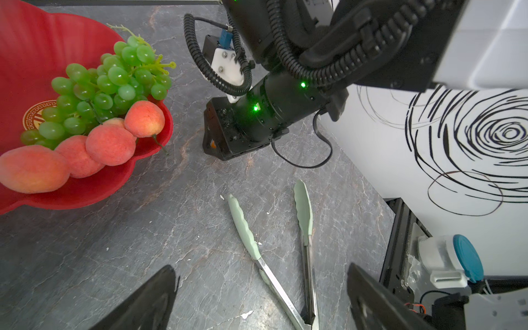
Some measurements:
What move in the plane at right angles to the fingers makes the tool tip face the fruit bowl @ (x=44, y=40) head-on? 27.3 cm to the left and 11.8 cm up, then it's aligned.
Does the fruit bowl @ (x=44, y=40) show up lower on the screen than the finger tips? No.
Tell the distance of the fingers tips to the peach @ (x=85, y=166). 22.5 cm away.
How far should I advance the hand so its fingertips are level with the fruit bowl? 21.9 cm in the pointing direction.
